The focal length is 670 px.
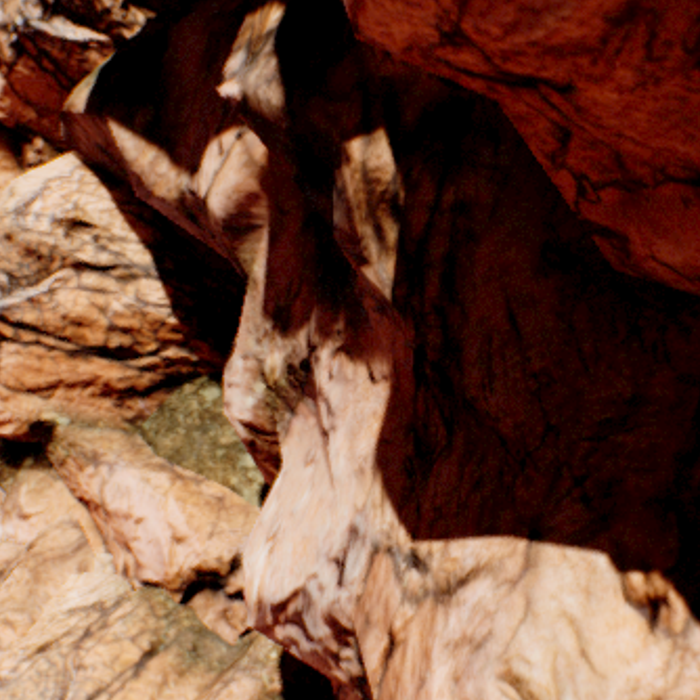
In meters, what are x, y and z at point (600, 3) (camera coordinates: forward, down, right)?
(5.53, -3.03, 2.20)

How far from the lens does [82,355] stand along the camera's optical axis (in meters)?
29.8

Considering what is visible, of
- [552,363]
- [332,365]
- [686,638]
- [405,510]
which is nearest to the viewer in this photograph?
[686,638]

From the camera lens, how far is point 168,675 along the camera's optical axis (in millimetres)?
24865

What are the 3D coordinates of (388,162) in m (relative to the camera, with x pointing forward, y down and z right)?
(12.65, -3.52, 0.82)

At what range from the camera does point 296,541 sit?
16253 millimetres

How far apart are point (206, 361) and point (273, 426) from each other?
9871mm

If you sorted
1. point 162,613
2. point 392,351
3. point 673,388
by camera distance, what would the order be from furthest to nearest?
point 162,613
point 392,351
point 673,388

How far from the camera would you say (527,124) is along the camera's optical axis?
8.81m

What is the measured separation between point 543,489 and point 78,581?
24.2 meters

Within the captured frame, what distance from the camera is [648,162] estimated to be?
743cm

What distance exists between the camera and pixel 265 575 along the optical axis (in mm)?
17076

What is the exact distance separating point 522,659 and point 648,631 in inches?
74.7

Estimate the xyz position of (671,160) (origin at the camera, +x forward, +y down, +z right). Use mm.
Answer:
(6955, -2127, 3606)

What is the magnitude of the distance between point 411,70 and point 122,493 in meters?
22.8

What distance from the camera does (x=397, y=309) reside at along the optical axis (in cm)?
1299

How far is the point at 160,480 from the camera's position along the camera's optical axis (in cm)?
2887

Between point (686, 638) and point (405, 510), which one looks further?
point (405, 510)

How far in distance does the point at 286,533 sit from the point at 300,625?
235 centimetres

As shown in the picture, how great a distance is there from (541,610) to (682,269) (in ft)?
16.4

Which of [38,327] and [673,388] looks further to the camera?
[38,327]

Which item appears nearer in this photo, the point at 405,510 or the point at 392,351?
the point at 405,510

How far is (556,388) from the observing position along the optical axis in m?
10.0
